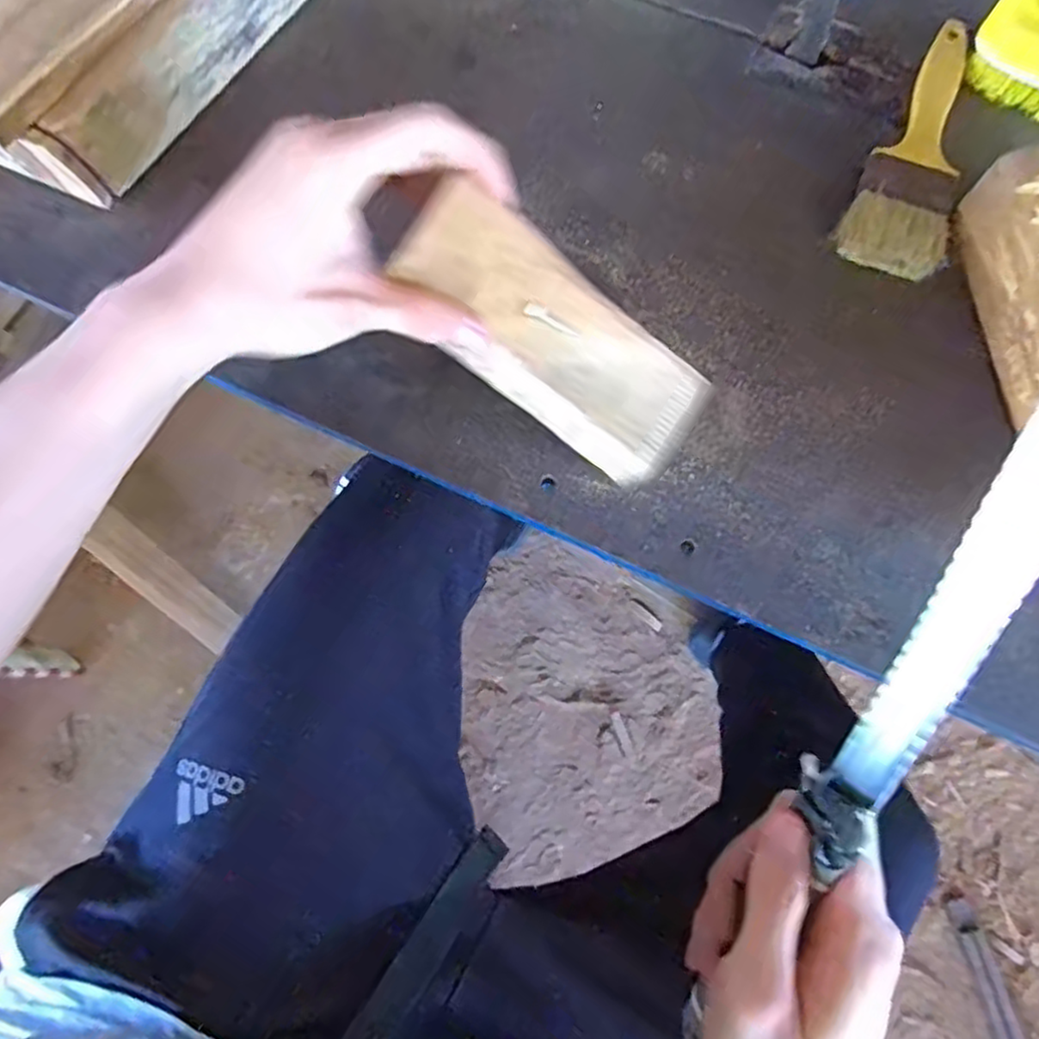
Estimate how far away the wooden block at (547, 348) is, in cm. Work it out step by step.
Edges: (397, 181), (696, 421)
Actual size parallel to the image plane: about 16.1 cm
Size in the image = sqrt((696 - 397)^2 + (421 - 181)^2) = 383 px
Focal length: about 690 px
Distance from the camera = focal length * actual size / size in the image = 690 * 16.1 / 383 = 29.0 cm
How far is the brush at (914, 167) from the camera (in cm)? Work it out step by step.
Edges: (964, 22), (852, 263)
Actual size parallel to the image plane: about 14.2 cm
Size in the image = sqrt((964 - 852)^2 + (263 - 22)^2) = 266 px
Distance from the camera = focal length * actual size / size in the image = 690 * 14.2 / 266 = 36.8 cm
